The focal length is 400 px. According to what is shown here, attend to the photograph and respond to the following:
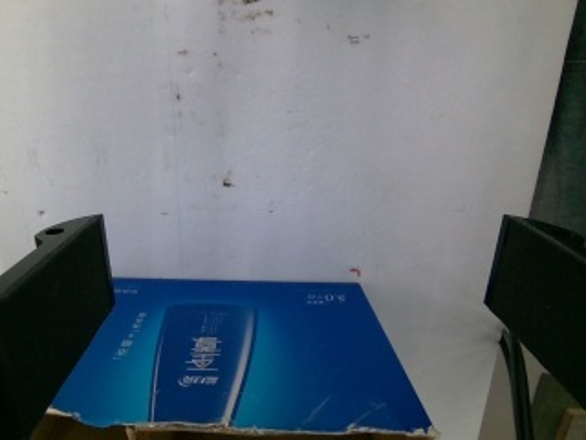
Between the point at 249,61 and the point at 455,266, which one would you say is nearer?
the point at 249,61

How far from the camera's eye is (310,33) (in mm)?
292

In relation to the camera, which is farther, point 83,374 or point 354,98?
point 354,98

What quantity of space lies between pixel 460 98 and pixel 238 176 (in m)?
0.18

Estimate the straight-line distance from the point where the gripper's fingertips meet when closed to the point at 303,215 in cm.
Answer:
22.1

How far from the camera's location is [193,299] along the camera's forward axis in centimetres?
30.9

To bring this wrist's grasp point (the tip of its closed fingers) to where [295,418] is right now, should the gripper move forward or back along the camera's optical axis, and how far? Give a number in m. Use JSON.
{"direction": "forward", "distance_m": 0.088}

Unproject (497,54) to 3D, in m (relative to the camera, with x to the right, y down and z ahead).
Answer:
(0.154, -0.125, 0.310)

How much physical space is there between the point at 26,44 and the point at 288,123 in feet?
0.66

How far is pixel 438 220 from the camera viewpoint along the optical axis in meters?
0.35

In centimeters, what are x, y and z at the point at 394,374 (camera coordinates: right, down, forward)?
(6.0, 9.3, 24.2)

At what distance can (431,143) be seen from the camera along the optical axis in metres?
0.33

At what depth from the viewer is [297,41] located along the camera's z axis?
0.961 ft

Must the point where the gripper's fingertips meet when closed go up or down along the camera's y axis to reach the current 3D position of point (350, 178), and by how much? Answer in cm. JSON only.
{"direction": "up", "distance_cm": 4.1}

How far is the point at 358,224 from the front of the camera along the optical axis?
1.122 feet

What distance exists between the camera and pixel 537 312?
0.09 metres

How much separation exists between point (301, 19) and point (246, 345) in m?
0.23

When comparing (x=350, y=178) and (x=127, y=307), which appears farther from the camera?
(x=350, y=178)

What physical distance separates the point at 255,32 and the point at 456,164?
7.50 inches

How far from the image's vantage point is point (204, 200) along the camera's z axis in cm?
32.2

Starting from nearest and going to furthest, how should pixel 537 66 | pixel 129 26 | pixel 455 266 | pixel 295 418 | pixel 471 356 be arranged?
pixel 295 418, pixel 129 26, pixel 537 66, pixel 455 266, pixel 471 356

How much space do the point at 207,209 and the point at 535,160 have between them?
0.27 meters

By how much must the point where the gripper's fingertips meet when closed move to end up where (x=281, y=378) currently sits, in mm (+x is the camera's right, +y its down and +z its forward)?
(-8, 84, 116)

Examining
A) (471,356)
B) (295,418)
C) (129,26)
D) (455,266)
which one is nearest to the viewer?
(295,418)

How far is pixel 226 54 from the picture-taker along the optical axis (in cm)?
29.0

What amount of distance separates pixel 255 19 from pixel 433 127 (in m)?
0.16

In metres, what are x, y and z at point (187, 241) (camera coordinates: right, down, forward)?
(-0.089, 0.018, 0.331)
